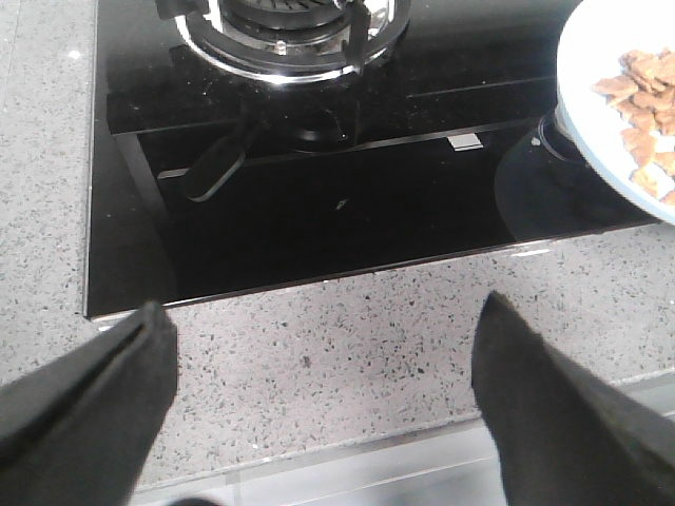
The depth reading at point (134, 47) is 386 mm.
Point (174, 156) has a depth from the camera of 331 mm.
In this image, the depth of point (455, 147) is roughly 344 mm.
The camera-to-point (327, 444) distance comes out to 245 mm.
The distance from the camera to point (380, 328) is 277 mm.
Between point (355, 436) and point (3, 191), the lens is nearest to point (355, 436).
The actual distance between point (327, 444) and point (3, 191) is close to 244 mm.
